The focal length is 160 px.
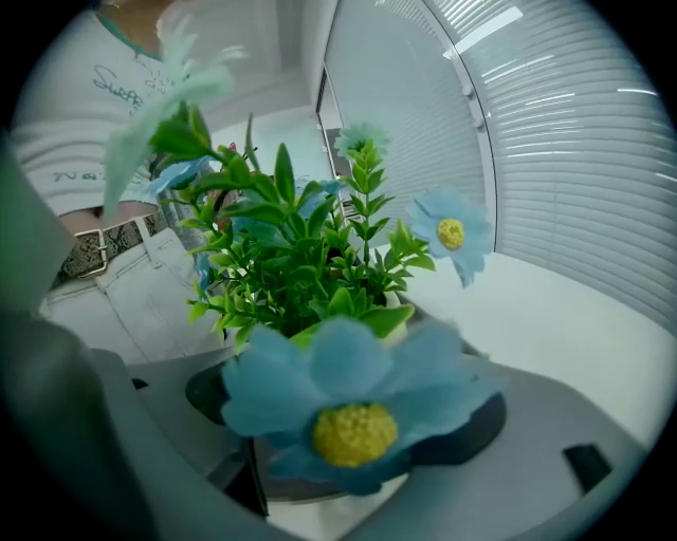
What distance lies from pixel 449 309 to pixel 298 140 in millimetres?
2511

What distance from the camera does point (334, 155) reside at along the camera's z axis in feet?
6.328

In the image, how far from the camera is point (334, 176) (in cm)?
202.5

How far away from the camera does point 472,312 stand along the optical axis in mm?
164

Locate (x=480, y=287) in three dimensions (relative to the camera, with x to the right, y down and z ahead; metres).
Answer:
(0.222, 0.028, 0.200)

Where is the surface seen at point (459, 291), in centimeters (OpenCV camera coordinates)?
(18.6, 3.3, 21.0)

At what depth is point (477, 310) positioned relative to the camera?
164mm

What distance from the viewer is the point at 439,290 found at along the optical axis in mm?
225

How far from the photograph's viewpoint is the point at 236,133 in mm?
1608

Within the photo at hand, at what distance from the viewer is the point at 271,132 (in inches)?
66.47

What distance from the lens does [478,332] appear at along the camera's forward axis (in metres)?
0.135

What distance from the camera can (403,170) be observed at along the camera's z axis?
25.78 inches

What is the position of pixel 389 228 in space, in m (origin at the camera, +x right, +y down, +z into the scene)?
(0.326, -0.260, 0.969)
